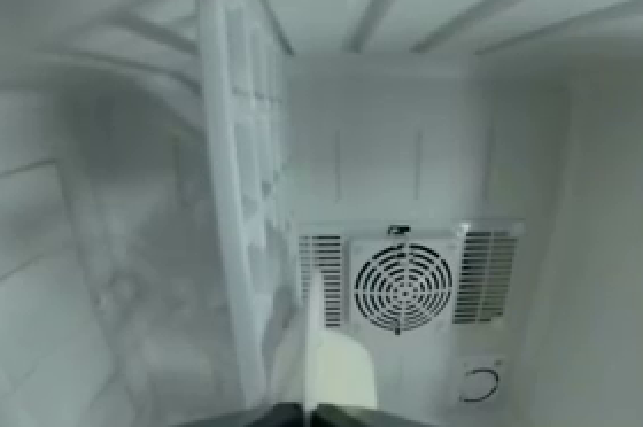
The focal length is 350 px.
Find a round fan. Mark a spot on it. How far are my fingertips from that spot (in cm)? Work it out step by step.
Where the fingertips would meet: at (331, 394), depth ~ 11.0 cm
Round fan: at (405, 283), depth ~ 26.8 cm
Forward = object depth - fingertip depth = 26.8 - 11.0 = 15.8 cm
Right of the fingertips ~ 6.9 cm
Down from the fingertips ~ -1.5 cm
Straight-line distance = sqrt(forward**2 + right**2 + down**2) = sqrt(15.8**2 + 6.9**2 + (-1.5)**2) = 17.3 cm
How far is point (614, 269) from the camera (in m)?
0.19
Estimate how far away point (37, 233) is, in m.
0.19
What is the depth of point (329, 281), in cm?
28.1
